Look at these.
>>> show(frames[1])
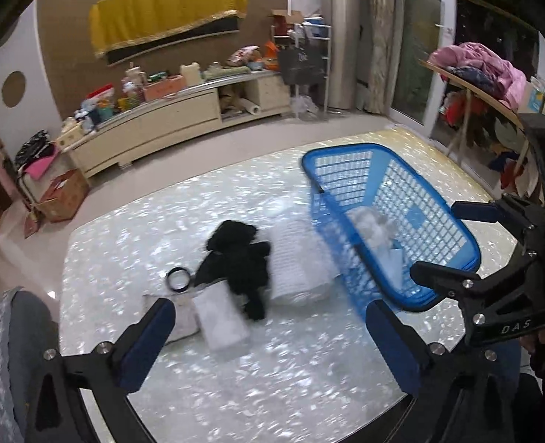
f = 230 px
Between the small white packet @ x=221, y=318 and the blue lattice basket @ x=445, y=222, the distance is 35 cm.
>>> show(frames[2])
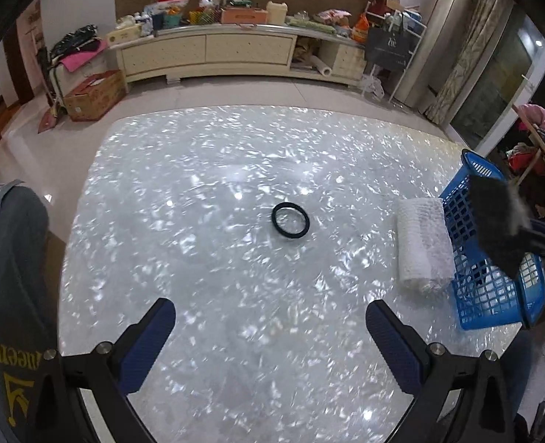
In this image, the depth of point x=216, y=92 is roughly 117 cm.
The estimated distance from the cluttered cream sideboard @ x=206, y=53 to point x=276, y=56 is 45 cm.
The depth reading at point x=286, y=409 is 16 cm.
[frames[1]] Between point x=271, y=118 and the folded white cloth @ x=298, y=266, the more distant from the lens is point x=271, y=118.
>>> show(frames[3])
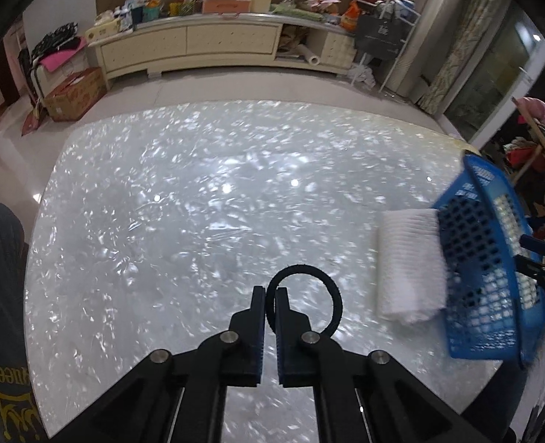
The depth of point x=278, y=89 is 116 cm.
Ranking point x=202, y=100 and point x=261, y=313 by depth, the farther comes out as point x=202, y=100.
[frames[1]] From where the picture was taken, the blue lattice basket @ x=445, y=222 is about 26 cm away.
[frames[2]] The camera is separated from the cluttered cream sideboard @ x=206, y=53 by 107 cm.
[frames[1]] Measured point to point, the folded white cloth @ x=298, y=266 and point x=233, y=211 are 19 cm apart.
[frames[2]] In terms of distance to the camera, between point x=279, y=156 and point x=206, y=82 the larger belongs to point x=206, y=82.
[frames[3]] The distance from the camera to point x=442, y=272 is 21 cm.
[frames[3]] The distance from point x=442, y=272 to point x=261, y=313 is 24 cm.
